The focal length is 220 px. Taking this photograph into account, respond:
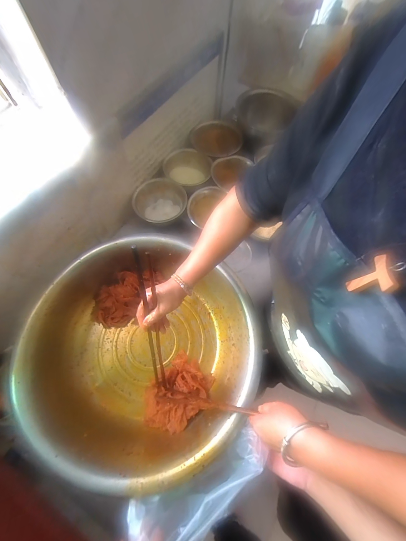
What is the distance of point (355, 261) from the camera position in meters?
0.181

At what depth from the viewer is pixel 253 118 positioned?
2.902ft

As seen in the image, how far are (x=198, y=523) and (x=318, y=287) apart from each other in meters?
0.461

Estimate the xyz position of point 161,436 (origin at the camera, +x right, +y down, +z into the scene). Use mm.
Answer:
(-101, 409, 529)

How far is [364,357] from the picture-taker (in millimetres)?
176

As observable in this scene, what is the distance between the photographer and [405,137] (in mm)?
154

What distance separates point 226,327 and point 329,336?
1.482ft

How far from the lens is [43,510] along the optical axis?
1.577ft

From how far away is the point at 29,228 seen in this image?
1.604 ft

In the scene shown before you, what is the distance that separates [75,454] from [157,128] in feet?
2.884

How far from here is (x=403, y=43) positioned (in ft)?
0.510

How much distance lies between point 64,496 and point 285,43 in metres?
1.626

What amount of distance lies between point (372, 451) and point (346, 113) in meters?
0.379

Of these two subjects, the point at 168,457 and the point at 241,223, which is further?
the point at 168,457

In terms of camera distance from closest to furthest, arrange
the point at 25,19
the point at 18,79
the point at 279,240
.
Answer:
the point at 279,240
the point at 25,19
the point at 18,79

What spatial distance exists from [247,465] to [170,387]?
0.256 meters

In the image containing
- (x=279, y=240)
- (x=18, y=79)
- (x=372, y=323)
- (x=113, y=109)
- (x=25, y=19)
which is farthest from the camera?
(x=113, y=109)

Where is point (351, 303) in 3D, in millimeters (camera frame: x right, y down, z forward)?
(132, 29, 191)

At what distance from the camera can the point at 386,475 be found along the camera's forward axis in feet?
0.819

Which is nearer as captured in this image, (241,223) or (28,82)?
(241,223)

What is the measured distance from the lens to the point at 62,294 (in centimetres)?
55.1

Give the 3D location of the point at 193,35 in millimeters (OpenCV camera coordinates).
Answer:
(-29, -689, 630)

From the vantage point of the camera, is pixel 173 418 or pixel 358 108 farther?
pixel 173 418
